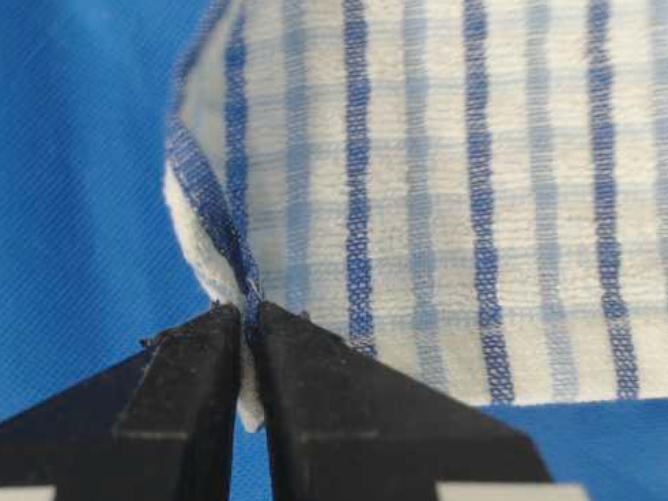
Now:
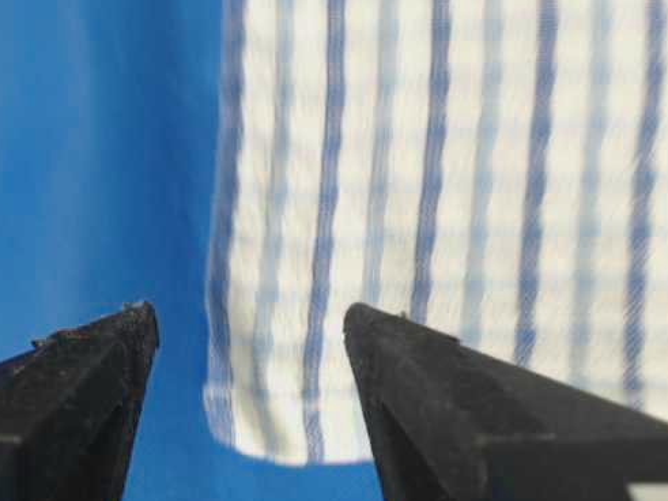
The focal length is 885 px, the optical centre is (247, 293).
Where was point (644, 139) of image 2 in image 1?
[599, 19]
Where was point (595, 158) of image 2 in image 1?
[543, 47]
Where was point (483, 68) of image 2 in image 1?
out of view
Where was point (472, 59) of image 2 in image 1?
out of view
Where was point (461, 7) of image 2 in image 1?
out of view
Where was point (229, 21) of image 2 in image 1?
out of view
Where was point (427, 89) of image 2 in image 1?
out of view
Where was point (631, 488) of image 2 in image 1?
on the gripper
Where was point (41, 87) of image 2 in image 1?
out of view
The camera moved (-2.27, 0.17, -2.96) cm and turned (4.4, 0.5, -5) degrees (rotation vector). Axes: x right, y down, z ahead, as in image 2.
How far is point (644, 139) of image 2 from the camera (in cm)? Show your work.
In image 1: (599, 19)
Lens distortion: small
Without the rotation = (599, 19) rotated by (-4.4, -0.5, 5) degrees = (603, 123)
Disparity in x = 603 − 644 = -41 px
Pixels from centre = 603 − 247 = 356 px
Depth = (focal length × move right − pixels from centre × move ahead) / disparity = (885 × (-2.27) − 356 × (-2.96)) / (-41) = (-2008.95 − (-1053.76)) / (-41) = -955.19 / (-41) = 23.3 cm
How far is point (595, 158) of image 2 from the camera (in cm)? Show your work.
In image 1: (543, 47)
Lens distortion: small
Without the rotation = (543, 47) rotated by (-4.4, -0.5, 5) degrees = (546, 145)
Disparity in x = 546 − 595 = -49 px
Pixels from centre = 546 − 247 = 299 px
Depth = (focal length × move right − pixels from centre × move ahead) / disparity = (885 × (-2.27) − 299 × (-2.96)) / (-49) = (-2008.95 − (-885.04)) / (-49) = -1123.91 / (-49) = 22.9 cm
